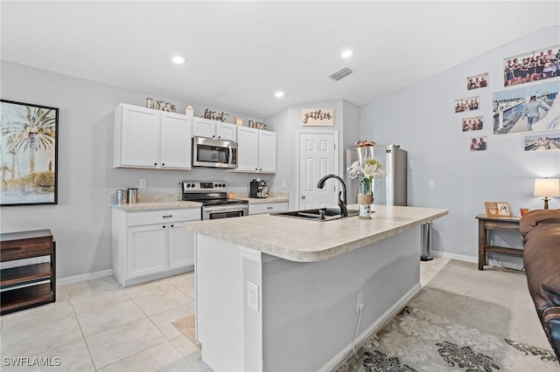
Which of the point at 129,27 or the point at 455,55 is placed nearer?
the point at 129,27

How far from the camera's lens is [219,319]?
5.17 feet

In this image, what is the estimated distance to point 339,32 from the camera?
9.66 feet

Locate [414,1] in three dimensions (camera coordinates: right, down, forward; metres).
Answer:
(1.32, -1.82, 2.62)

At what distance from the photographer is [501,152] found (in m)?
3.80

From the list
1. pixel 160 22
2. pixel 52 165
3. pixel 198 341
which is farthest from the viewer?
pixel 52 165

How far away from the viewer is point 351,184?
4.68 meters

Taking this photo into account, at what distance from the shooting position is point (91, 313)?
2389 mm

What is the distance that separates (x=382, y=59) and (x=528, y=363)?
3477mm

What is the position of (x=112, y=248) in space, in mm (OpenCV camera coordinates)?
(-2130, 795, 3387)

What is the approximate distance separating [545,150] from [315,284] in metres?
3.95

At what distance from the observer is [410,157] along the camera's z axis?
4.62 m

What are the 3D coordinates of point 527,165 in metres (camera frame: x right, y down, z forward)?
(3.35, -0.28, 3.61)

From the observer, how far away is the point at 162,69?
3162 millimetres

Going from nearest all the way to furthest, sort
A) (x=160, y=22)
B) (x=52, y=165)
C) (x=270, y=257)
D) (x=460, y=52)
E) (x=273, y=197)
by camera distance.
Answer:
(x=270, y=257) → (x=160, y=22) → (x=52, y=165) → (x=460, y=52) → (x=273, y=197)

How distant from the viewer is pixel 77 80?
10.3ft

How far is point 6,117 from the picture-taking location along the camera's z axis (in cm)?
271

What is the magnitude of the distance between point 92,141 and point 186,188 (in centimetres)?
129

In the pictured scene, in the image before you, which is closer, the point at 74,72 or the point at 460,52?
the point at 74,72

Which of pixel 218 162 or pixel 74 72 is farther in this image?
pixel 218 162

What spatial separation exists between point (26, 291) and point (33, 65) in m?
2.35

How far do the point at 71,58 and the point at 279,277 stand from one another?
3.19 m

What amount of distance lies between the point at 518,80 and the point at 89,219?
19.4 feet
